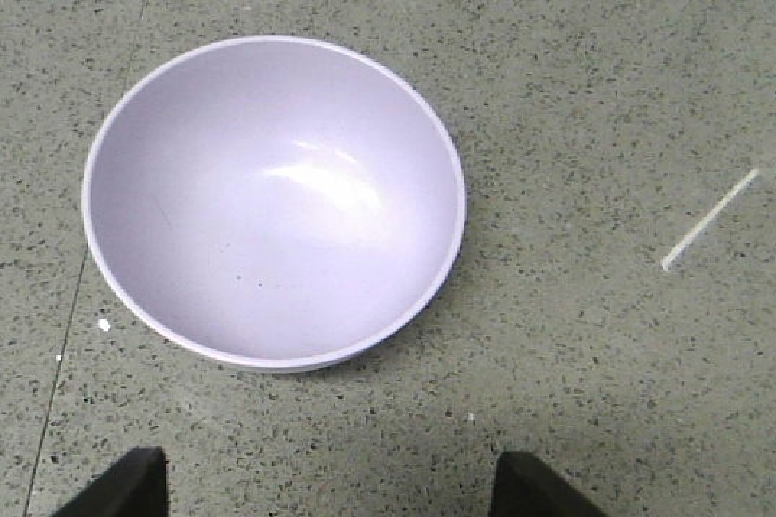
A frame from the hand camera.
> Would a 21 cm slot accommodate the bowl near 275,198 widthwise?
Yes
